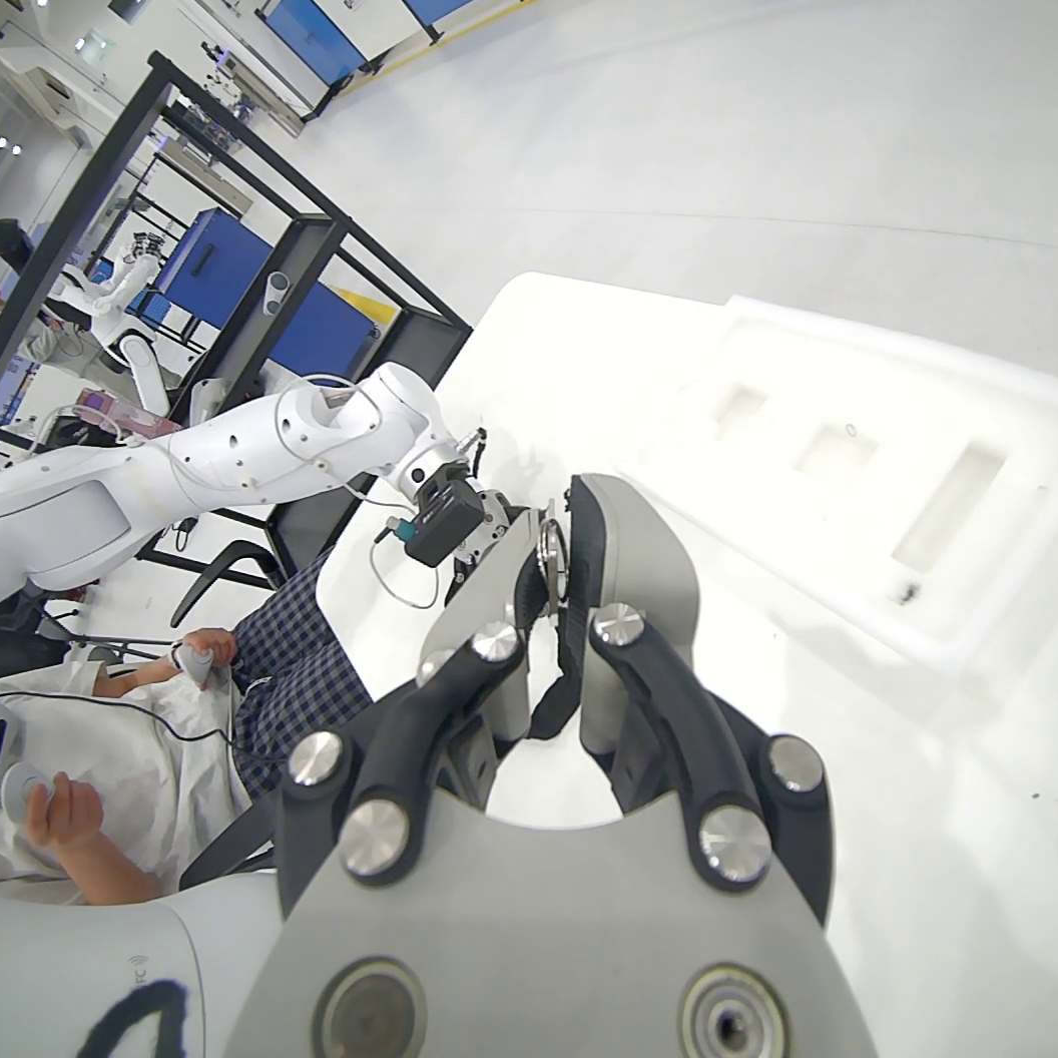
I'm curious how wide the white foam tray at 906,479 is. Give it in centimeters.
The estimated width of the white foam tray at 906,479 is 21.1 centimeters.
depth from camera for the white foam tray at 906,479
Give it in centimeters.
The camera sees the white foam tray at 906,479 at a depth of 33.3 centimeters.
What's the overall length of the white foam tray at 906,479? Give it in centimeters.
Physically, the white foam tray at 906,479 is about 30.2 centimeters in length.
